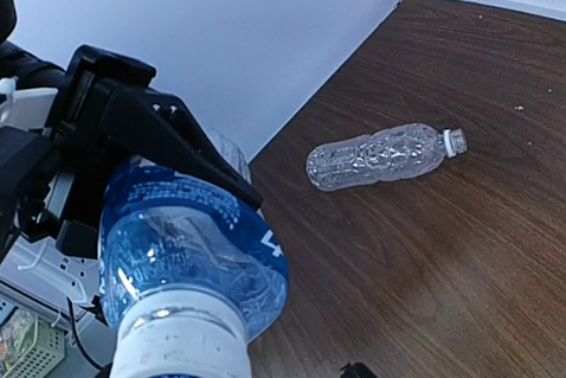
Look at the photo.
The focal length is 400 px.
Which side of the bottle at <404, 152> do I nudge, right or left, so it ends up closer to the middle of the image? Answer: right
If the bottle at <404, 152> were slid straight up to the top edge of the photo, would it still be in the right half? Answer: yes
